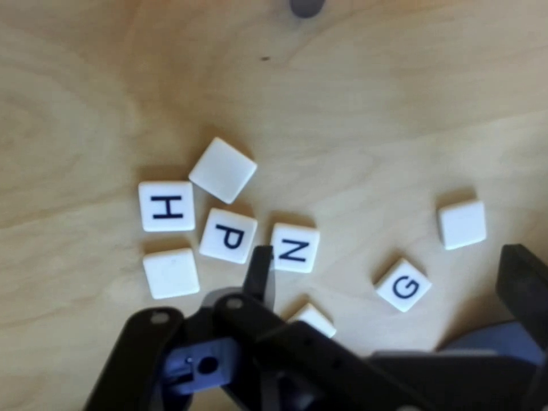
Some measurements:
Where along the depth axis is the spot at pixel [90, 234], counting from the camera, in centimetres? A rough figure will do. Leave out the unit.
17

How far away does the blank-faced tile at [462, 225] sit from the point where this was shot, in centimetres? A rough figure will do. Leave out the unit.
17

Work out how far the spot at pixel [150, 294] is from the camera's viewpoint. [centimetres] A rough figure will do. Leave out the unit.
18

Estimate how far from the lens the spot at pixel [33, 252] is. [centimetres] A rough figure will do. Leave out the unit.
17

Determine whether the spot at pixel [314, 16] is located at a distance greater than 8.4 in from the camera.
no

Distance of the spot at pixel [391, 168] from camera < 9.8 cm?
no

